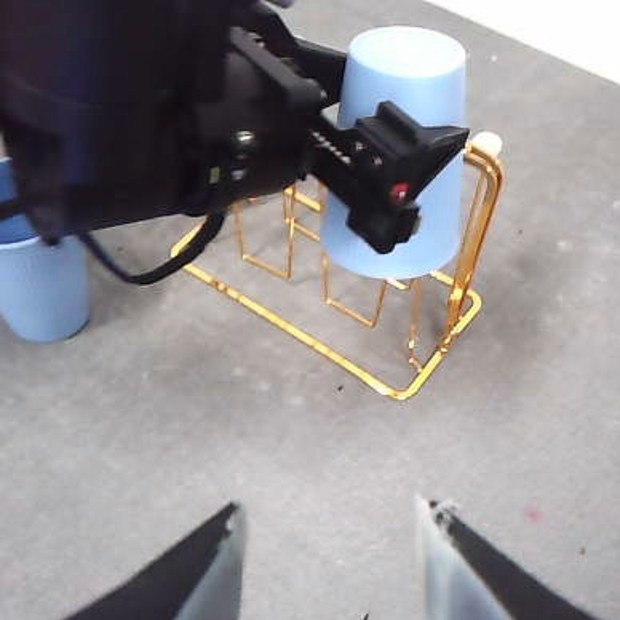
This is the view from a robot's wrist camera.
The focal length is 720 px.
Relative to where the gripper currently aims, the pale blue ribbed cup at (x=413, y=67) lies 3cm right and 8cm up.
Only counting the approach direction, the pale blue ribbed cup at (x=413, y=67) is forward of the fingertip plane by 22cm.
